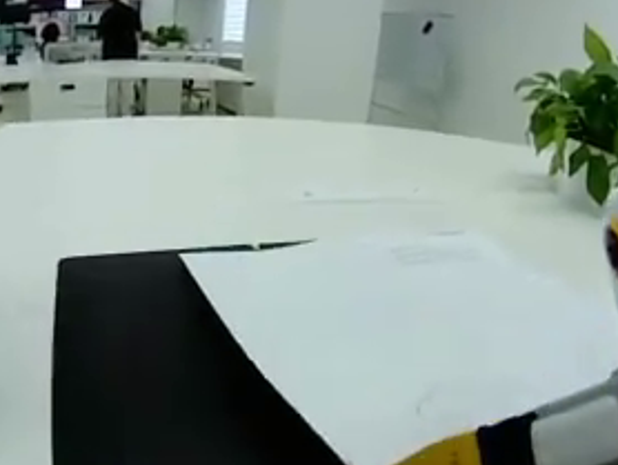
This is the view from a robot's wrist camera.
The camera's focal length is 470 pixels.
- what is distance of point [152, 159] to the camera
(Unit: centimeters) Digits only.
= 69.3
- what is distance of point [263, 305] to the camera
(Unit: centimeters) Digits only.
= 34.9
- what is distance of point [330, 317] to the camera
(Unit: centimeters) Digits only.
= 34.6
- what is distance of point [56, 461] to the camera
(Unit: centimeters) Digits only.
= 18.6
